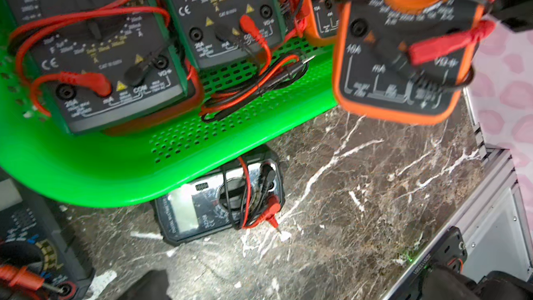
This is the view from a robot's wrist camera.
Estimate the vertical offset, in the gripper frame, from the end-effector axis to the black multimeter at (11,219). The up/down offset of the black multimeter at (11,219) from the tool axis, in the tool frame, is 53 millimeters down.
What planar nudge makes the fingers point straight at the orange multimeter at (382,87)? To center the orange multimeter at (382,87) on the tool axis, the gripper moves 50 millimeters to the right and 38 millimeters up.
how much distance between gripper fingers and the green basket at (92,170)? The distance from the fingertips to the green basket is 150 millimeters.
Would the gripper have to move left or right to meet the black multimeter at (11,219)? Relative to the end effector, the black multimeter at (11,219) falls on the left.
